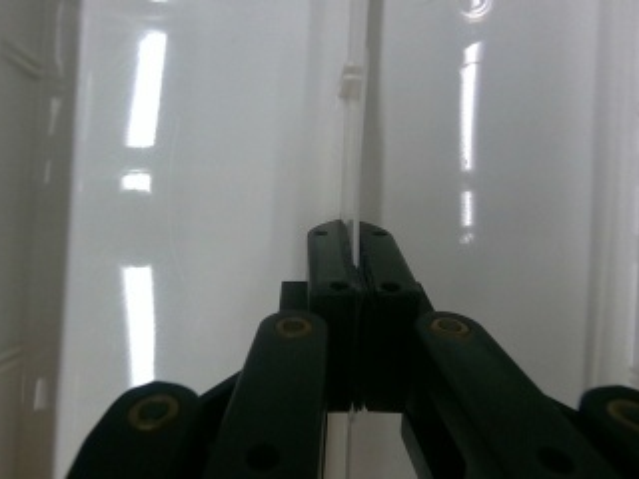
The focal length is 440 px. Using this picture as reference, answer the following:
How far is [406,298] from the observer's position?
0.09 m

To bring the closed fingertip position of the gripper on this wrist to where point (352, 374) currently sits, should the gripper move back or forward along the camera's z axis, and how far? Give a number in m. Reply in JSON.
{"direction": "back", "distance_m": 0.026}

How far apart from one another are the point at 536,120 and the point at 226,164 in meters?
0.13

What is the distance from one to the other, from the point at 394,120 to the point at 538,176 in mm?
64

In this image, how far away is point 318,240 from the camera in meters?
0.12

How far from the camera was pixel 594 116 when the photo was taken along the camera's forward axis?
0.18m

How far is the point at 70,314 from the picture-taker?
171 millimetres

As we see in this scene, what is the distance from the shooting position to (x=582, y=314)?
0.18 meters

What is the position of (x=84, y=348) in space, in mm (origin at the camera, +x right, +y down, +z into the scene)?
(-95, 44, 171)

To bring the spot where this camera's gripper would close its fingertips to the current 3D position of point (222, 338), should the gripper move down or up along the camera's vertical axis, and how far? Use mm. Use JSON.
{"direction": "down", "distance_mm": 33}

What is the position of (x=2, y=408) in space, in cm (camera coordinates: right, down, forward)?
(-12.2, 6.5, 16.1)

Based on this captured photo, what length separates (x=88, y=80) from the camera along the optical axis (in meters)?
0.17

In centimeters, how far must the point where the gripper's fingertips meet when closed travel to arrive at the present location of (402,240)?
7.2

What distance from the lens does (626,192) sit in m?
0.18

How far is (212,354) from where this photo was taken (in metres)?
0.17

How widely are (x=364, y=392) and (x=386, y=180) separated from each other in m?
0.11

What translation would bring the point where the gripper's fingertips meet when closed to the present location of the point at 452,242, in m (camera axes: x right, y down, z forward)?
(0.050, -0.005, 0.066)

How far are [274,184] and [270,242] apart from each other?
0.02m

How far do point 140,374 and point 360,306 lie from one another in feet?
0.40

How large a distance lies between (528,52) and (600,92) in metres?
0.04

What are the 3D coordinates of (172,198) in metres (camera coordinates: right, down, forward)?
(-0.060, -0.017, 0.174)

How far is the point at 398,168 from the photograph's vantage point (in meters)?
0.18
